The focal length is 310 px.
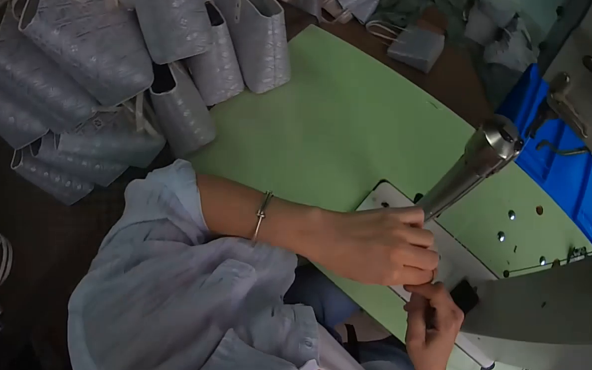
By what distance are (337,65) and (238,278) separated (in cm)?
69.4

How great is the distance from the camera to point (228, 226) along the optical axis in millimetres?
322

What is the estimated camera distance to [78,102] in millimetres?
431

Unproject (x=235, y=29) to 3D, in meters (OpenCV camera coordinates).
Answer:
(-0.141, -0.377, 0.663)

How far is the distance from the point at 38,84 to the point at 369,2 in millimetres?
1967

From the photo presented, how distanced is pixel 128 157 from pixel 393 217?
0.625 metres

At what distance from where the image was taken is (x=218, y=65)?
0.645 metres

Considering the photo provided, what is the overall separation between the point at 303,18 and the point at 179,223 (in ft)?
2.769

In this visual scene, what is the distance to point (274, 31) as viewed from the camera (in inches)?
22.96

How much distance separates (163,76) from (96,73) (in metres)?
0.142

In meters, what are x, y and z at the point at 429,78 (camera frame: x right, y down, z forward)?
(0.758, -0.571, 1.518)

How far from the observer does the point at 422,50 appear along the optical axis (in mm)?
1574

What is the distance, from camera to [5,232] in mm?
1074

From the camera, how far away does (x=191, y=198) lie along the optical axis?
33.2 centimetres

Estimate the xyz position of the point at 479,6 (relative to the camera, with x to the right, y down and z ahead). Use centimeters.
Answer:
(139.9, -124.7, 166.0)

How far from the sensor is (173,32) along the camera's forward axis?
16.77 inches

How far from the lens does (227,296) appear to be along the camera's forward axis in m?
0.256
